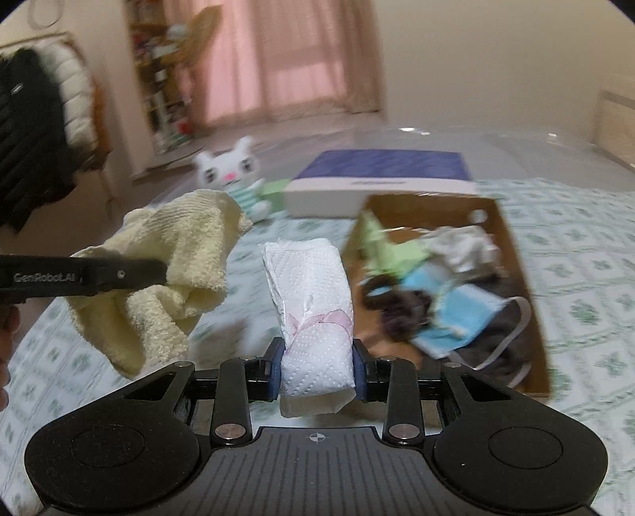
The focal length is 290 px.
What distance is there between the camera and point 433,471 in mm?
45

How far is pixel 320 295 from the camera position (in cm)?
15.5

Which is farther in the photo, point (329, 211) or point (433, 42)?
point (433, 42)

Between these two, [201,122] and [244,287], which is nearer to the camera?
[244,287]

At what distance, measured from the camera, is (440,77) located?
1.009m

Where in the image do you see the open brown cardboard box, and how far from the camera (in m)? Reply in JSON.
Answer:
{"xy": [507, 246], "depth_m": 0.338}

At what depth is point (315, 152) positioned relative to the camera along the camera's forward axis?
95.0 centimetres

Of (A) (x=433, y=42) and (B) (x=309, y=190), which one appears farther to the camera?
(A) (x=433, y=42)

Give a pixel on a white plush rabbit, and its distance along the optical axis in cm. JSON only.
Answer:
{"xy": [234, 174], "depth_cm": 53.1}

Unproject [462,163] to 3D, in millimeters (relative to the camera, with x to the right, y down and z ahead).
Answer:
(316, -240, 557)

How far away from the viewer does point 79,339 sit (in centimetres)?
37.1

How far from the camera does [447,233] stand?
0.370m

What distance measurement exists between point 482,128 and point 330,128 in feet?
2.439

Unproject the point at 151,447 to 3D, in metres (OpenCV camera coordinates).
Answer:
(-0.034, 0.035, 0.046)

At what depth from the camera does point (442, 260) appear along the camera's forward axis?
1.173ft

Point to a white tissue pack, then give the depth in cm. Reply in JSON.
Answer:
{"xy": [313, 317], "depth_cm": 14.5}

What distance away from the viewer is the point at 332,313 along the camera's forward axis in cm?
14.6

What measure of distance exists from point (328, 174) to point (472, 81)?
1017 millimetres

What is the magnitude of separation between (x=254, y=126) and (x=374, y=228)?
182.1 centimetres

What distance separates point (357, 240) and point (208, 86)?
2.124 meters
